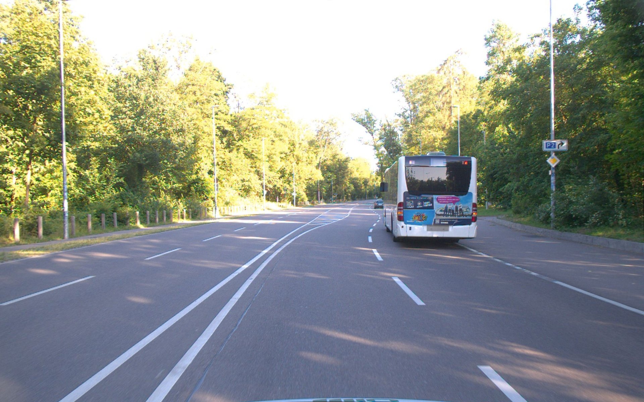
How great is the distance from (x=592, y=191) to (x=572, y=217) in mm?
2587

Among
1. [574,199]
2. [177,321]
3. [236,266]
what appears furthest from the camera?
[574,199]

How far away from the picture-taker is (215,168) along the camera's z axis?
51.5 m

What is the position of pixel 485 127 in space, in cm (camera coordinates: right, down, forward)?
(2082, -877, 7130)

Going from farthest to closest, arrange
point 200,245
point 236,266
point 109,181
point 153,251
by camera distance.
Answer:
1. point 109,181
2. point 200,245
3. point 153,251
4. point 236,266

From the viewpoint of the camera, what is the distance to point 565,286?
998 centimetres

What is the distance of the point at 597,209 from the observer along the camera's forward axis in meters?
20.7

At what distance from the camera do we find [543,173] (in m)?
27.5

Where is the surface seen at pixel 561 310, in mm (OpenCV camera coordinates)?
(3394, 1564, 7859)

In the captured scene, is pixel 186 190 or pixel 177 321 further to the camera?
pixel 186 190

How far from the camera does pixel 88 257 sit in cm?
1433

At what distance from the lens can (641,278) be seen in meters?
11.2

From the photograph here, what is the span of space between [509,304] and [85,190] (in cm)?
3385

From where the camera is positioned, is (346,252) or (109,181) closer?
(346,252)

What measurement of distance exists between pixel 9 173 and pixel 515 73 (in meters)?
36.7

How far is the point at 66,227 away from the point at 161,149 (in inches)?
518

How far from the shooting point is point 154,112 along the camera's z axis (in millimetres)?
36711

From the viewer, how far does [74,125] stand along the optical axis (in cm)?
2495

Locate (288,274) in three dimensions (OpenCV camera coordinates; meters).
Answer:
(-0.80, 1.53, 11.37)

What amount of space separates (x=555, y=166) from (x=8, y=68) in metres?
24.2

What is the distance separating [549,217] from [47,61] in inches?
922

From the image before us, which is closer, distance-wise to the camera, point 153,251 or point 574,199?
point 153,251

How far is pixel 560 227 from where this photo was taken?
2266cm
